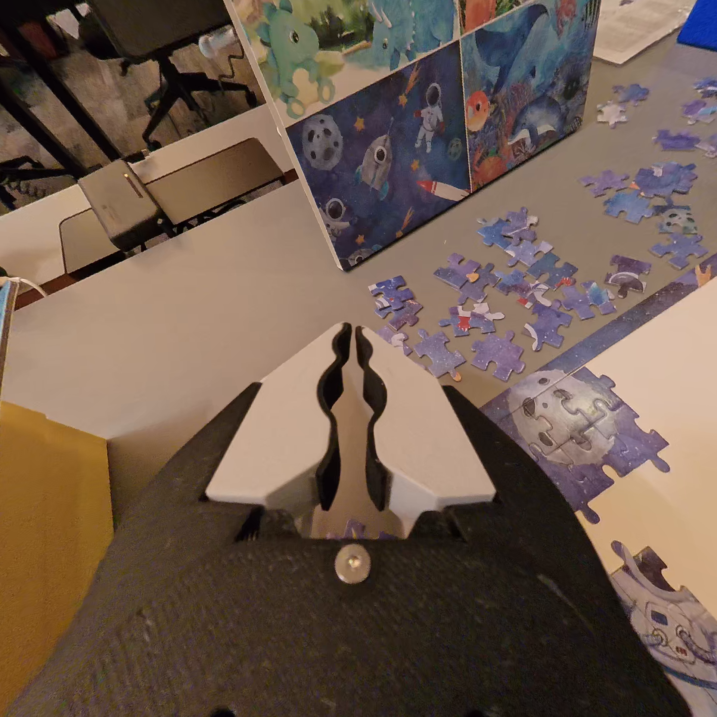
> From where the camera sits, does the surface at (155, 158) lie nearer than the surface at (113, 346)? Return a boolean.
False
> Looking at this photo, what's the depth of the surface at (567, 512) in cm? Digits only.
6.2
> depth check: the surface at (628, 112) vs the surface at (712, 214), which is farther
surface at (628, 112)
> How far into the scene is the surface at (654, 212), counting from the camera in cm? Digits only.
26.1
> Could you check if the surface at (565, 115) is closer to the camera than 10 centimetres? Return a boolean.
False
